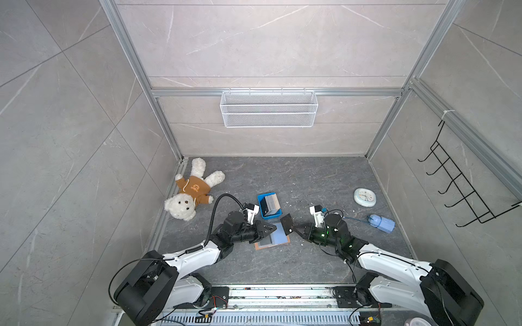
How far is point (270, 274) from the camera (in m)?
0.806
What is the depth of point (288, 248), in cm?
87.3
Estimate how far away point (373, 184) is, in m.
1.102
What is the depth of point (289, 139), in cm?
117.9
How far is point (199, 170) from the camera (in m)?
1.033
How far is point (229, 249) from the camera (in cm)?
65.2
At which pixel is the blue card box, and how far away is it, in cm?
(269, 202), 96.4 cm
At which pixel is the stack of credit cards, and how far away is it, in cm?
(270, 204), 95.4 cm
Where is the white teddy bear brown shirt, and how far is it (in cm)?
(195, 189), 97.8 cm
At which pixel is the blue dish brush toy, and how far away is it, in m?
(379, 222), 0.902 m
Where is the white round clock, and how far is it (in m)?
(364, 197), 1.011 m
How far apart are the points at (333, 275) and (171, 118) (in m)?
1.088
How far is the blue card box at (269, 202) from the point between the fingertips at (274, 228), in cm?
18.1
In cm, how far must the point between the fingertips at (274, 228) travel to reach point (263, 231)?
7.4
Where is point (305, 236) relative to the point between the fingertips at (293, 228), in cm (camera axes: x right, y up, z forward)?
3.1, -0.3, -9.6
